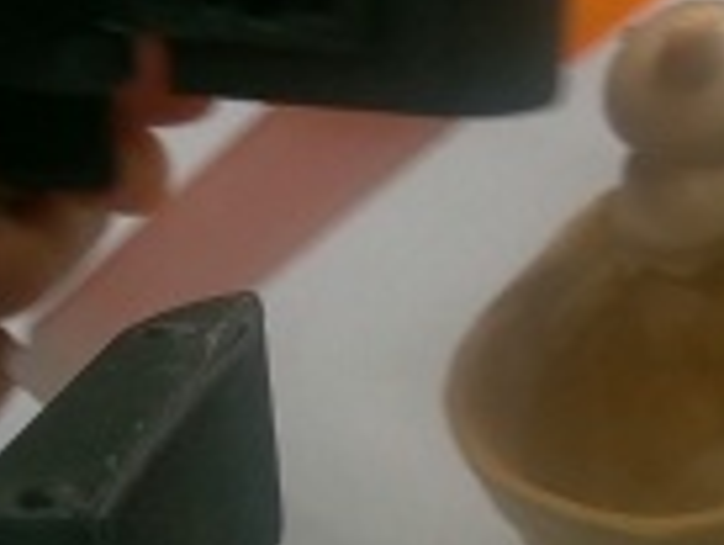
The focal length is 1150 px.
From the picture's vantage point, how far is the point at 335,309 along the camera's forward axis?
0.321 meters

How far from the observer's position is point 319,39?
0.112m

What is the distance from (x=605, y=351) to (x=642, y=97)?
0.152 ft

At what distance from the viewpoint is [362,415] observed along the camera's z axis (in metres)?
0.284

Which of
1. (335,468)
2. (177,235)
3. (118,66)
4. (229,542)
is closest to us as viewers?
(229,542)

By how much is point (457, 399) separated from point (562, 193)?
0.167 meters

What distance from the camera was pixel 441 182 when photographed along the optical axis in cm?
34.5

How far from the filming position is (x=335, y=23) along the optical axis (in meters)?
0.112

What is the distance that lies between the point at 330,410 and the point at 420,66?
186 mm

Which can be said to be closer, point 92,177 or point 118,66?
point 118,66

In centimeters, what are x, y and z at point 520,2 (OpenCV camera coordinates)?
(1.5, -2.6, 11.1)

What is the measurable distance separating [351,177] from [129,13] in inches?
1.27

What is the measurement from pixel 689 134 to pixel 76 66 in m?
0.083

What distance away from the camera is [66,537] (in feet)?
0.235

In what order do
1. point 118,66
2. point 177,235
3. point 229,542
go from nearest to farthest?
point 229,542 → point 118,66 → point 177,235

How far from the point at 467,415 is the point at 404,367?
0.132m

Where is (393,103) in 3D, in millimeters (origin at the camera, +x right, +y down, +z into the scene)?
(4, -16, 116)

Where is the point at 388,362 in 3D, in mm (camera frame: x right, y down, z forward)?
(7, 23, 295)

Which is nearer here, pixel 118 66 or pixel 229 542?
pixel 229 542

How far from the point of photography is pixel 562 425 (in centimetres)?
18.2

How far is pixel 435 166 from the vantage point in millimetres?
353

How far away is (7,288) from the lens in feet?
0.536
